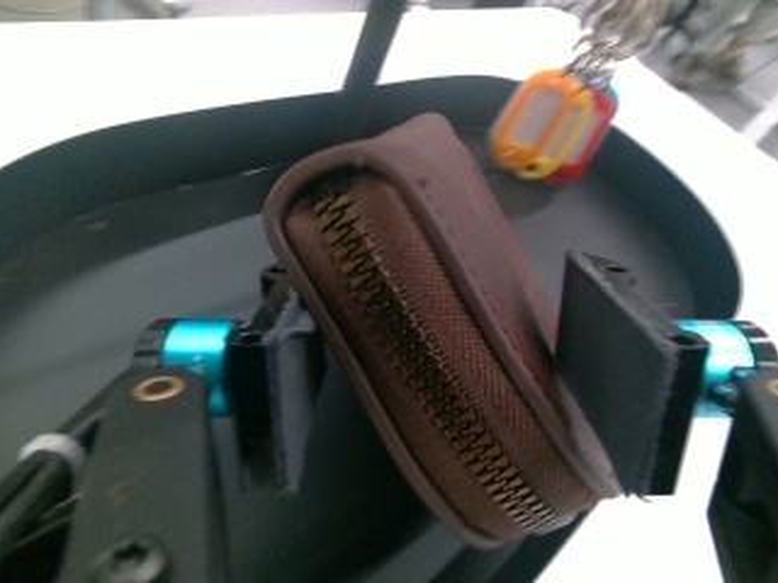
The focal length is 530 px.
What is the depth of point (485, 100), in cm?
25.2
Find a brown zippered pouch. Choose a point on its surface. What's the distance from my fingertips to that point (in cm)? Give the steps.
Where the fingertips would meet: pixel (441, 326), depth ≈ 11.4 cm
Brown zippered pouch: pixel (429, 329), depth ≈ 8.6 cm
Ahead = object depth − fingertip depth = 8.6 − 11.4 = -2.8 cm
Right of the fingertips ≈ -0.4 cm
Down from the fingertips ≈ -0.1 cm
Straight-line distance = √(ahead² + right² + down²) = √((-2.8)² + (-0.4)² + (-0.1)²) = 2.8 cm
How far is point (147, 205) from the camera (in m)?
0.162
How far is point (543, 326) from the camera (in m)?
0.108
